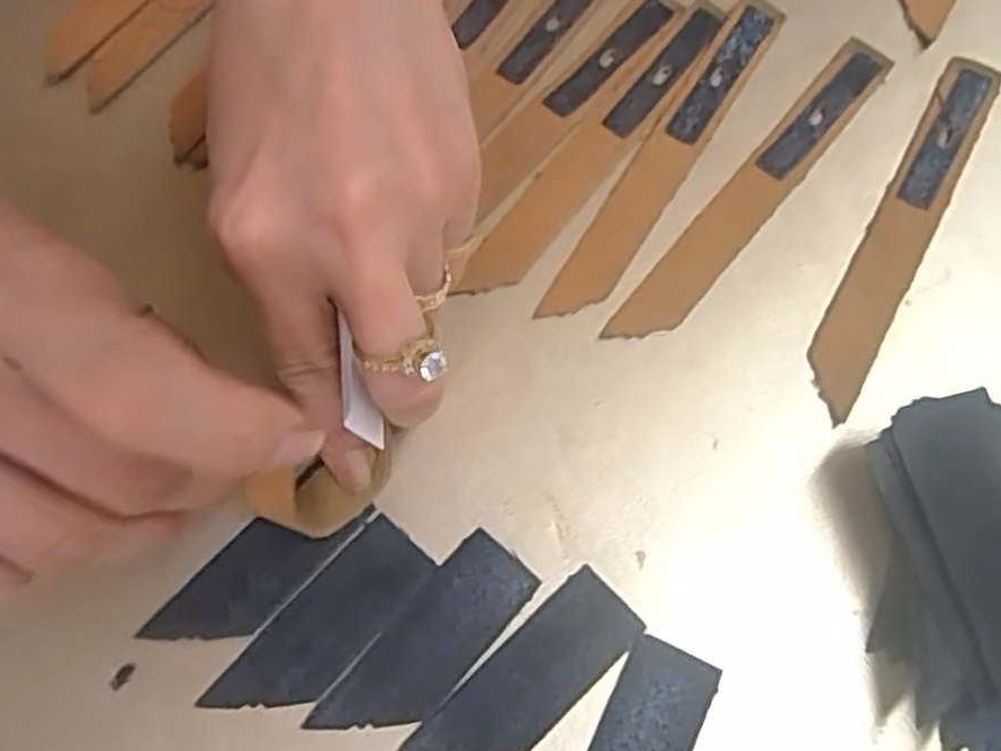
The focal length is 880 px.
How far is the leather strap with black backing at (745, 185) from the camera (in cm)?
26.5
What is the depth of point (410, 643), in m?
0.224
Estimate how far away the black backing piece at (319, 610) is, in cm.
22.8
